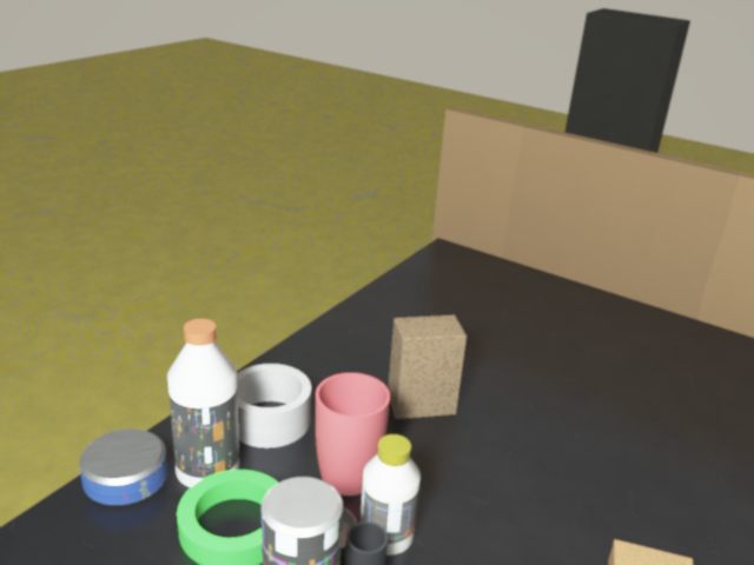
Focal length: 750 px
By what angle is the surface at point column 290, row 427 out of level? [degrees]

approx. 90°

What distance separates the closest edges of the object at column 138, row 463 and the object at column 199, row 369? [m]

approx. 0.008 m

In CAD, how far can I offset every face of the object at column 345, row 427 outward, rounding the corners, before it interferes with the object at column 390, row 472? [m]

approx. 0.025 m

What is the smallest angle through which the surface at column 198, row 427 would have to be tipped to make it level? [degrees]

approx. 90°

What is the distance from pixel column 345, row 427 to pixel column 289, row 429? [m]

approx. 0.131 m

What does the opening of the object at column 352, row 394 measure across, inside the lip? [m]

approx. 0.069 m

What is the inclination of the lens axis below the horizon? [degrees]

approx. 28°

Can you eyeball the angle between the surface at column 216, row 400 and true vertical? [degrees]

approx. 0°

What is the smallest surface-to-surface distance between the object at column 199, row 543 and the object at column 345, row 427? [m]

approx. 0.047 m

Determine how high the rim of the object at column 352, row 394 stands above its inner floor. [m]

approx. 0.107 m

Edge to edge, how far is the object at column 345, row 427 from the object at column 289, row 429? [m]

approx. 0.047 m

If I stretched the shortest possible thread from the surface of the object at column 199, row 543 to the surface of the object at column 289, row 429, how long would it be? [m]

approx. 0.065 m

